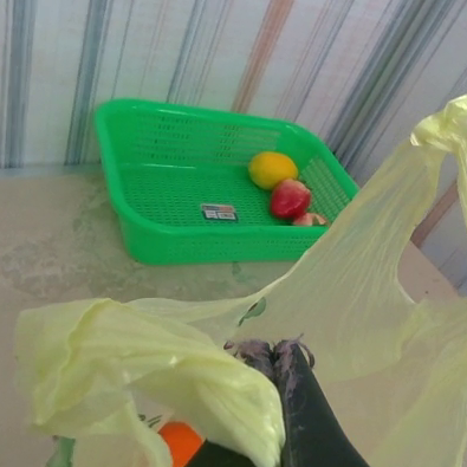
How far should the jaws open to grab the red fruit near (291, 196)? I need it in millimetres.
60 mm
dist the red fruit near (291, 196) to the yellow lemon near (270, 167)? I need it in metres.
I'd say 0.066 m.
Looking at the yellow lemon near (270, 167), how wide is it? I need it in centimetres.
7.3 cm or so.
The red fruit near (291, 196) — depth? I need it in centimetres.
72.1 cm.
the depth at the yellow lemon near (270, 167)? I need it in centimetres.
Estimated at 75.2 cm.
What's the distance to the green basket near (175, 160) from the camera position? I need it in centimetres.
Approximately 72.7 cm.
